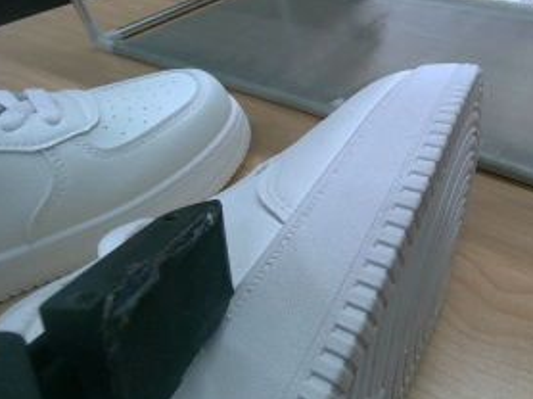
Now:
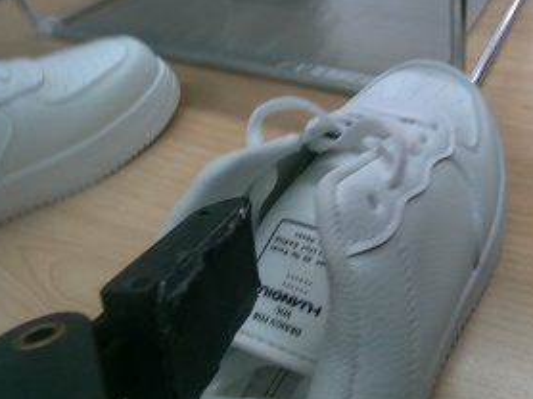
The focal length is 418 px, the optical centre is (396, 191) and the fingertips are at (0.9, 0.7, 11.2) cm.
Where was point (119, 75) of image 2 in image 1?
[188, 118]
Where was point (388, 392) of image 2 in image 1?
out of view
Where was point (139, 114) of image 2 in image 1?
[205, 165]
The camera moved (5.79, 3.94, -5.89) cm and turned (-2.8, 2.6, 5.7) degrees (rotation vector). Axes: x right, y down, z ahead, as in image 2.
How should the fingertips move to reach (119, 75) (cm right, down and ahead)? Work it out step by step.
In image 1: (188, 118)
Lens distortion: small
Corrected for the turn = (188, 118) rotated by (2.8, -2.6, -5.7) degrees = (154, 118)
Parallax in y = 118 - 75 = 43 px
Pixels from centre = 118 - 191 = -73 px
Depth = (focal length * move down - pixels from centre * move ahead) / parallax = (418 * 3.94 - (-73) * (-5.89)) / 43 = (1646.92 - 429.97) / 43 = 1216.95 / 43 = 28.3 cm
Right of the camera: about -18.9 cm
Down from the camera: about -7.9 cm
From the fingertips = (right, down, depth) - fingertips = (-18.9, -7.9, 28.3) - (0.9, 0.7, 11.2) = (-19.8, -8.6, 17.1) cm
If I closed now, would that point be between the fingertips? no
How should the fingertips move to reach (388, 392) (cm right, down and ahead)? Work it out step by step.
In image 1: out of view, so can't triangulate
Depth by eye: about 12.5 cm
Right of the camera = (x - centre x) * depth / focal length = (388 - 396) * 12.5 / 418 = -0.2 cm
Down from the camera = (y - centre y) * depth / focal length = (392 - 191) * 12.5 / 418 = 6.0 cm
From the fingertips = (right, down, depth) - fingertips = (-0.2, 6.0, 12.5) - (0.9, 0.7, 11.2) = (-1.1, 5.3, 1.3) cm
If I closed now, would that point be between the fingertips? no
